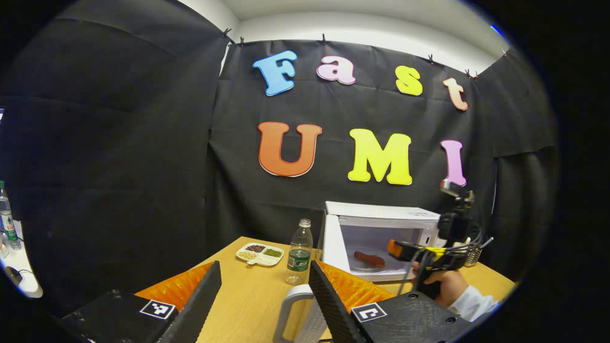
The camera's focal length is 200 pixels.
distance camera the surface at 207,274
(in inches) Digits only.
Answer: 4.0
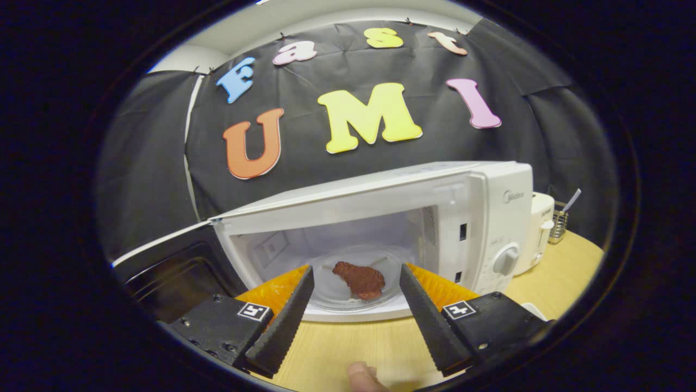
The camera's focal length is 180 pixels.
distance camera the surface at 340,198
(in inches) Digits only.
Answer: 6.5
